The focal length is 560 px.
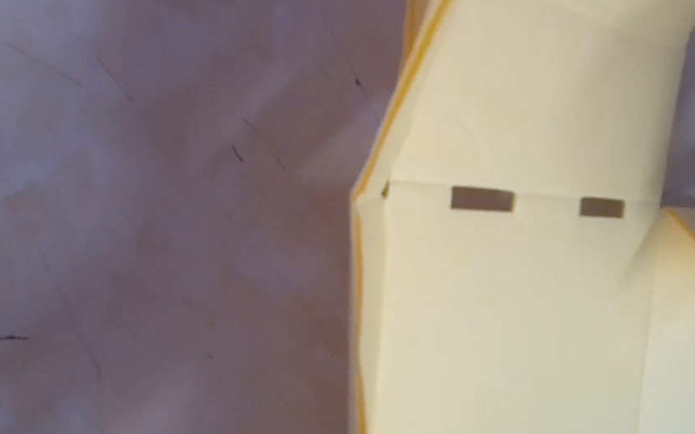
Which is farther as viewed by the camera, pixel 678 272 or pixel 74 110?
pixel 678 272

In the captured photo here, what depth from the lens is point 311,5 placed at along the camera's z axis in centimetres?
14.7

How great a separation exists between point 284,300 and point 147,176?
0.045 meters

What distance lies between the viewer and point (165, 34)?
140mm

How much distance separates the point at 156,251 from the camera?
14.1 cm

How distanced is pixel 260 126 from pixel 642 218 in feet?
0.350

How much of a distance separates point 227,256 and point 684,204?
135mm

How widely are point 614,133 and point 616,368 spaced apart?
0.061 meters

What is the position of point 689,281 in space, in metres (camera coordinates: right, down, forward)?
(0.099, 0.018, 0.161)

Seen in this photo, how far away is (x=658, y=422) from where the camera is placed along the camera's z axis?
16.2 cm

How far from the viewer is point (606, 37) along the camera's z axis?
0.140 meters

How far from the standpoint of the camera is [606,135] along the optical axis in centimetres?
14.6

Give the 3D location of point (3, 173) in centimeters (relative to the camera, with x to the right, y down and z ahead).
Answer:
(-8.0, -0.9, 13.3)

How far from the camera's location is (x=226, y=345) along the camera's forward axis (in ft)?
0.476

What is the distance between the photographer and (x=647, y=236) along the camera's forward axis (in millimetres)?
157

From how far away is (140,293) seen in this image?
0.461ft

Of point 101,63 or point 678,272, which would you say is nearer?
point 101,63

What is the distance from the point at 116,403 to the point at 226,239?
48 mm

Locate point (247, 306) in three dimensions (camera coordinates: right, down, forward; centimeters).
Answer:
(-2.6, 2.2, 14.6)

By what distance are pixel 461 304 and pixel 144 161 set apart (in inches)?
3.28
